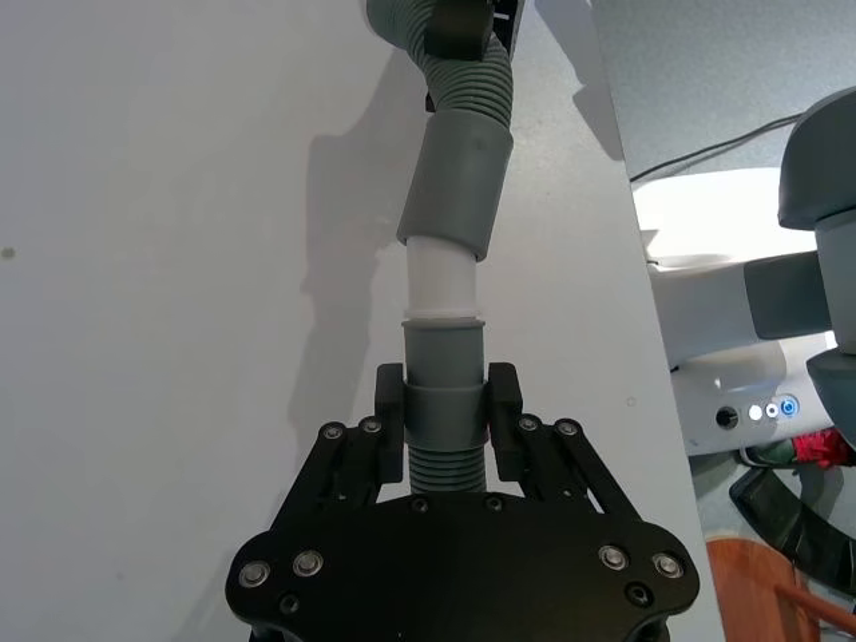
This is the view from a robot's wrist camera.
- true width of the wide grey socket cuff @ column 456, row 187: 1 in.
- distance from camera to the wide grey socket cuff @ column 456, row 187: 6 in.
